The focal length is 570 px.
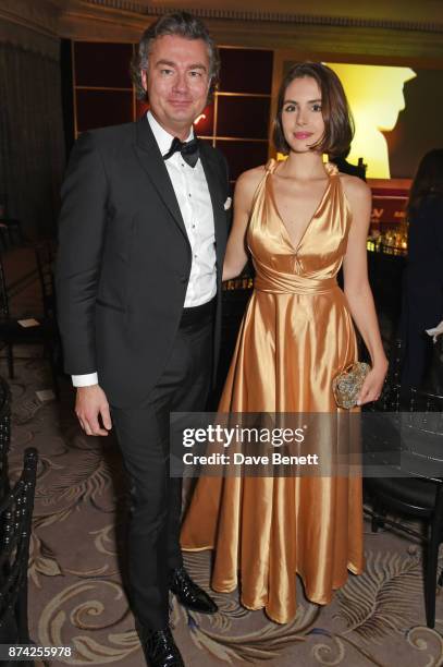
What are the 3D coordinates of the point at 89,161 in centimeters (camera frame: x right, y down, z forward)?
(-33, -43, 142)

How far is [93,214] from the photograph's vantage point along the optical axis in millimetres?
1417

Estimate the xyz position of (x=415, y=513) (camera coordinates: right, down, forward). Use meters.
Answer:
(0.68, 0.63, 1.99)

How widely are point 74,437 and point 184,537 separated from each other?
1.26 metres

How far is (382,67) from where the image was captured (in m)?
9.09

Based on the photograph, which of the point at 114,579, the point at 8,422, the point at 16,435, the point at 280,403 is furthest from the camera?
the point at 16,435

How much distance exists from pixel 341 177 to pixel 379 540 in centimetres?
154

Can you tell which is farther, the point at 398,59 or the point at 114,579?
the point at 398,59

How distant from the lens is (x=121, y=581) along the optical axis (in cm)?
214

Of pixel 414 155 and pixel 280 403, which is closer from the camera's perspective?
pixel 280 403

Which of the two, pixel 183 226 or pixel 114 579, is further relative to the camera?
pixel 114 579

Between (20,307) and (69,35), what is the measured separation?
551 cm

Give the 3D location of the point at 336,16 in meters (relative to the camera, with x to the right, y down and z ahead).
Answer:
(1.81, -4.97, 8.98)

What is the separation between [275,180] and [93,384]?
84 cm

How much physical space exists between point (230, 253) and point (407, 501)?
3.46 feet

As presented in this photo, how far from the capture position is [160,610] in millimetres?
1709

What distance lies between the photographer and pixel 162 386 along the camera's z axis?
1.66 metres

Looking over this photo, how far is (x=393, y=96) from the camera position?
9.35 metres

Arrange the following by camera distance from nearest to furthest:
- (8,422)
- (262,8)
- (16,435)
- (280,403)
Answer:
(8,422) → (280,403) → (16,435) → (262,8)

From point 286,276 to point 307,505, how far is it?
78 centimetres

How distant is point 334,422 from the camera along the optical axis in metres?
1.86

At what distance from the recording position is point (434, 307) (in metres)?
3.62

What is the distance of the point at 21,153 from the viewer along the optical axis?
8.87 meters
